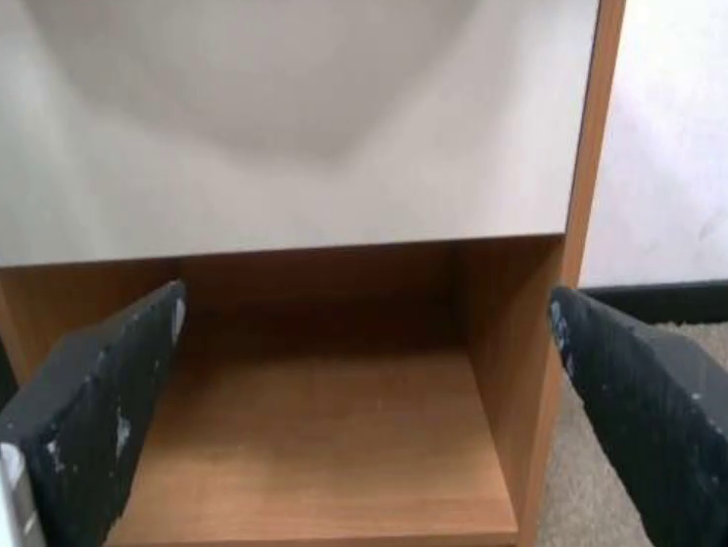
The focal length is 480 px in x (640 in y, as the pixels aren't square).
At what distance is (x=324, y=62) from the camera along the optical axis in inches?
9.96

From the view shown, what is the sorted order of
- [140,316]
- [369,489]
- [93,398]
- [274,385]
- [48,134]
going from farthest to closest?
[274,385]
[369,489]
[48,134]
[140,316]
[93,398]

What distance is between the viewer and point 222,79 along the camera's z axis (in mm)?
255

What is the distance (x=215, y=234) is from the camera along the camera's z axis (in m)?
0.29

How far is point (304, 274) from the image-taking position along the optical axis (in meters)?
0.65

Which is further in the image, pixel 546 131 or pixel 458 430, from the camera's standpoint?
pixel 458 430

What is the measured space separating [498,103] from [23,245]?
0.971 feet

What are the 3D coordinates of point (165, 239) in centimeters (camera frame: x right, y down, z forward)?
(-12.4, -1.6, 28.8)

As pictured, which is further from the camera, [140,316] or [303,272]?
[303,272]

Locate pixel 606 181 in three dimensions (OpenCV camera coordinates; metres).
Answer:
(0.305, -0.087, 0.626)

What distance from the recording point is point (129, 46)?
0.25 metres

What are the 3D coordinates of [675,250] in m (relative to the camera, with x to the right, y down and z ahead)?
(0.413, -0.023, 0.659)

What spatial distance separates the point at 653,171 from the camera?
62.1 centimetres

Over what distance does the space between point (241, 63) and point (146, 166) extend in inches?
2.92

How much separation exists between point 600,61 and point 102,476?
273 mm

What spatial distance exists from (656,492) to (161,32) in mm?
257

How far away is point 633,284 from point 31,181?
70.0 centimetres

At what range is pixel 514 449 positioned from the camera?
408mm

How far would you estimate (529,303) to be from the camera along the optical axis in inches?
14.23

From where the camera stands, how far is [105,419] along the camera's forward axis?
8.4 cm

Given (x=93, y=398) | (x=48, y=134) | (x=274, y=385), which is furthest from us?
(x=274, y=385)

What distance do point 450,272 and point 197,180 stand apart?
43.0 cm

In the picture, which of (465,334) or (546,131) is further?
(465,334)
